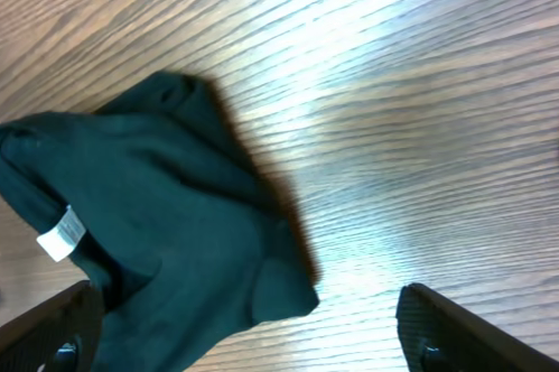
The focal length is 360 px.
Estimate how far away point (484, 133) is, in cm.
22.9
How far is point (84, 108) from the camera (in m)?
0.316
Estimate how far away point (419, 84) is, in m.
0.232
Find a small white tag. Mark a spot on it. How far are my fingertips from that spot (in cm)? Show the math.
Where the fingertips would meet: pixel (247, 302), depth ≈ 9.5 cm
Small white tag: pixel (58, 241), depth ≈ 27.4 cm
Forward = object depth − fingertip depth = 27.4 − 9.5 = 17.9 cm
Right of the fingertips ≈ -14.4 cm
Down from the fingertips ≈ 2.0 cm
Straight-line distance = √(forward² + right² + down²) = √(17.9² + (-14.4)² + 2.0²) = 23.1 cm
